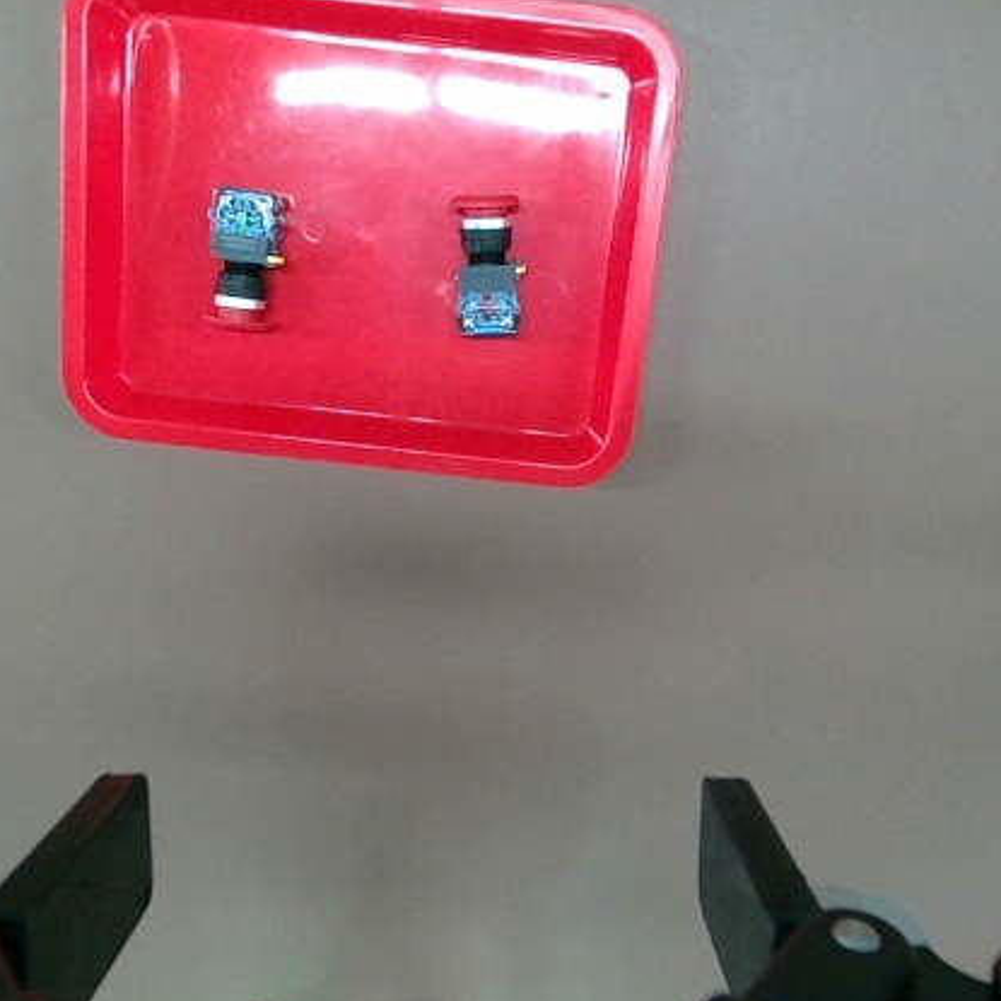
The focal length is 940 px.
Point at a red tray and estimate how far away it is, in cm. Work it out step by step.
Location: (375, 102)
Edge pixels: (65, 188), (655, 253)
Size in the image = sqrt((655 - 65)^2 + (253 - 188)^2) = 594 px
Real size ≈ 32.9 cm
Depth = focal length * real size / size in the image = 940 * 32.9 / 594 = 52.1 cm
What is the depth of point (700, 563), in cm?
59.0
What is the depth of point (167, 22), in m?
0.520
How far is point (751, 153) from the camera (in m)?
0.532
